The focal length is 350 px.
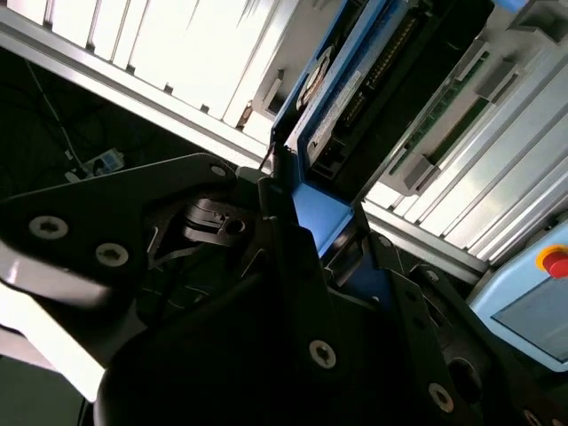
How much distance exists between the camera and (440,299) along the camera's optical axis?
112 mm

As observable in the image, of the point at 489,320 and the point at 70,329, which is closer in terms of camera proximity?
the point at 70,329

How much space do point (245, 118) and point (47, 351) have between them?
0.323 meters

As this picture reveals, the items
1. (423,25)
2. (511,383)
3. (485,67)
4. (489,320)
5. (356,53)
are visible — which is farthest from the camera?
(489,320)

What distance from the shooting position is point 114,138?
48.18 inches

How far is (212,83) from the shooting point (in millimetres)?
345

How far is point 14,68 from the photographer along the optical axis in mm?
1114

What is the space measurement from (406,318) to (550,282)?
0.454 metres

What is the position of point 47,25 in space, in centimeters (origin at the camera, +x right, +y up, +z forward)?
(-21.7, 17.2, 32.0)

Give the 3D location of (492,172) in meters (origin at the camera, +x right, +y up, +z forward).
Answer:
(0.232, 0.043, 0.386)

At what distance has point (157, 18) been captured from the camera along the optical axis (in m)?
0.316

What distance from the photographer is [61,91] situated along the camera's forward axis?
3.764 feet

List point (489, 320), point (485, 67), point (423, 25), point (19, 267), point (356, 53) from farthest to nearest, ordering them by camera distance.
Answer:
point (489, 320) → point (485, 67) → point (356, 53) → point (423, 25) → point (19, 267)

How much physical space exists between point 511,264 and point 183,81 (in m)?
0.421

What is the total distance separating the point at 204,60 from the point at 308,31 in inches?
3.99

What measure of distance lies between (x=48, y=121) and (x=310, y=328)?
4.685 feet

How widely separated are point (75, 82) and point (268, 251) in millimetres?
354

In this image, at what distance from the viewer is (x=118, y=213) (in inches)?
3.02

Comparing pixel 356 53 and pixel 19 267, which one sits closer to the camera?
pixel 19 267

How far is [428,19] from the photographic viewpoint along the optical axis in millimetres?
108

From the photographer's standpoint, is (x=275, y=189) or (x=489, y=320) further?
(x=489, y=320)

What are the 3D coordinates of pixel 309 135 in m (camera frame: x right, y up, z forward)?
(0.011, 0.032, 0.149)

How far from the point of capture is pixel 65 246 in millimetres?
64
